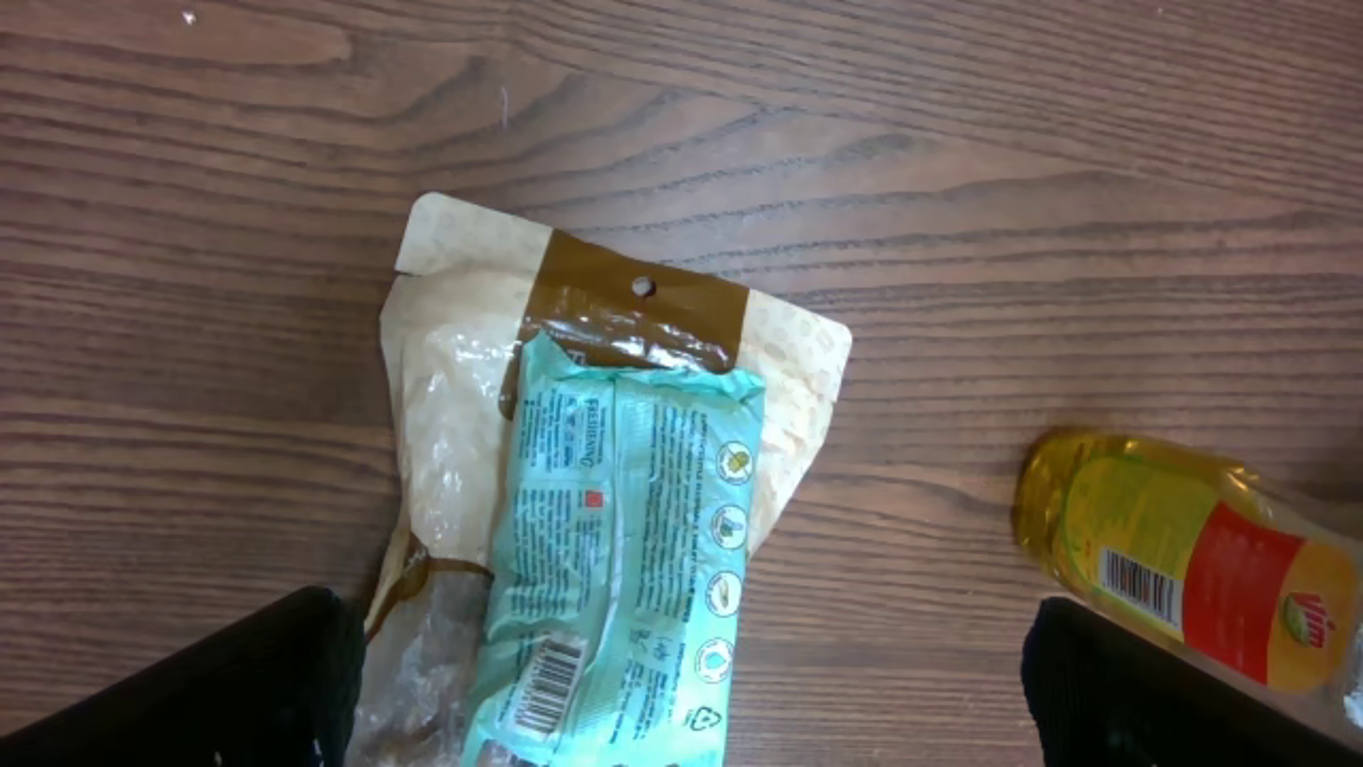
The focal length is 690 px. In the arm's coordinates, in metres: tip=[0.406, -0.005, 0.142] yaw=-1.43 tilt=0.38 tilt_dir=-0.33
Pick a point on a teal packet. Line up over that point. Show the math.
Teal packet: pixel (618, 552)
Going straight down, the gripper lands at: (614, 457)
Gap right in the picture: about 0.000 m
Gap up in the picture: about -0.028 m
Picture right, in the arm's axes = (cos(yaw), sin(yaw)) = (cos(-1.43), sin(-1.43)) = (0.140, -0.990)
Picture up, in the arm's axes = (-sin(yaw), cos(yaw)) = (0.990, 0.140)
Move = gap right * picture right + gap up * picture up = 0.000 * (0.140, -0.990) + (-0.028) * (0.990, 0.140) = (-0.028, -0.004) m
Target = tip + move = (0.406, -0.005) + (-0.028, -0.004) = (0.378, -0.009) m
Length of the move = sqrt((-0.028)^2 + (-0.004)^2) = 0.028 m
Lined up to begin with (within 0.02 m)? 0.028 >= 0.02, so no
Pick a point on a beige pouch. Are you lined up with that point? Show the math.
Beige pouch: pixel (461, 427)
Going straight down, the gripper lands at: (614, 457)
Gap right in the picture: about -0.046 m
Gap up in the picture: about 0.006 m
Picture right, in the arm's axes = (cos(yaw), sin(yaw)) = (cos(-1.43), sin(-1.43)) = (0.140, -0.990)
Picture up, in the arm's axes = (-sin(yaw), cos(yaw)) = (0.990, 0.140)
Move = gap right * picture right + gap up * picture up = -0.046 * (0.140, -0.990) + 0.006 * (0.990, 0.140) = (-0.001, 0.046) m
Target = tip + move = (0.406, -0.005) + (-0.001, 0.046) = (0.405, 0.041) m
Length of the move = sqrt((-0.001)^2 + 0.046^2) = 0.046 m
Lined up (within 0.02 m)? 0.046 >= 0.02, so no
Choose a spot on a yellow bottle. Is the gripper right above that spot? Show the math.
Yellow bottle: pixel (1191, 567)
Going straight down, the gripper lands at: (614, 457)
Gap right in the picture: about 0.175 m
Gap up in the picture: about -0.036 m
Picture right, in the arm's axes = (cos(yaw), sin(yaw)) = (cos(-1.43), sin(-1.43)) = (0.140, -0.990)
Picture up, in the arm's axes = (-sin(yaw), cos(yaw)) = (0.990, 0.140)
Move = gap right * picture right + gap up * picture up = 0.175 * (0.140, -0.990) + (-0.036) * (0.990, 0.140) = (-0.011, -0.178) m
Target = tip + move = (0.406, -0.005) + (-0.011, -0.178) = (0.395, -0.183) m
Length of the move = sqrt((-0.011)^2 + (-0.178)^2) = 0.178 m
Lined up (within 0.02 m)? 0.178 >= 0.02, so no
